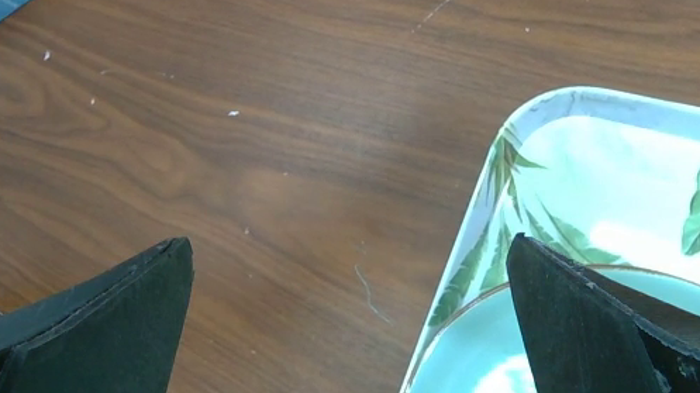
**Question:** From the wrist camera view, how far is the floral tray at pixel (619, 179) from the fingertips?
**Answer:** 19.3 cm.

